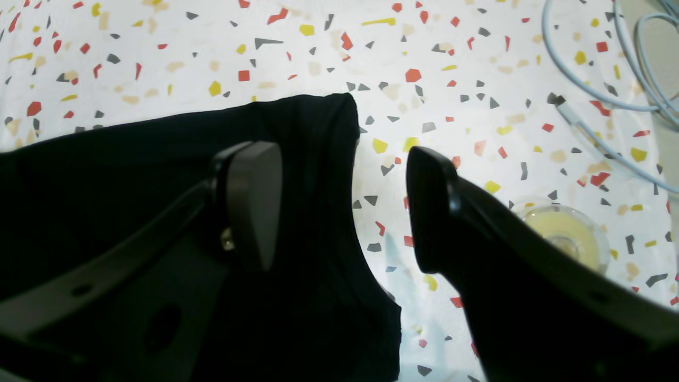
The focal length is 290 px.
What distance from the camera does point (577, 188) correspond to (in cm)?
23.8

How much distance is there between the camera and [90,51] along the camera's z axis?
0.23 metres

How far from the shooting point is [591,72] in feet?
0.82

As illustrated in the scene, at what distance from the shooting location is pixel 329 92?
0.24 meters

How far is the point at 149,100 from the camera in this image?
0.762 feet

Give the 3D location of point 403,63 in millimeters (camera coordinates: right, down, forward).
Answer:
(53, -108, 245)

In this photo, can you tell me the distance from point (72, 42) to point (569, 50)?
16.64 inches

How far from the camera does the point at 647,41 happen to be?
258 millimetres

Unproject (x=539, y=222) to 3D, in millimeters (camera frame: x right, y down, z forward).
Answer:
(154, 24, 224)

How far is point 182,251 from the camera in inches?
2.85

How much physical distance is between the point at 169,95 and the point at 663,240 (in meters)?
0.42

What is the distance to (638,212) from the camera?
0.777ft

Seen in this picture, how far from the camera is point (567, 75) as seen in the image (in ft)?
0.82

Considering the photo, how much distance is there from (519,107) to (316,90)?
171 millimetres

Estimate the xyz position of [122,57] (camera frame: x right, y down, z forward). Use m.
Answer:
(-0.178, -0.110, 0.236)

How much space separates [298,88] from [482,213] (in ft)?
0.66

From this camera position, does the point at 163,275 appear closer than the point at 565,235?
Yes

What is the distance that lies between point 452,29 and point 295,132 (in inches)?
6.44

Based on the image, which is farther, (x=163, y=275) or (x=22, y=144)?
(x=22, y=144)

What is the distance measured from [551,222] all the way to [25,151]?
40.4 cm
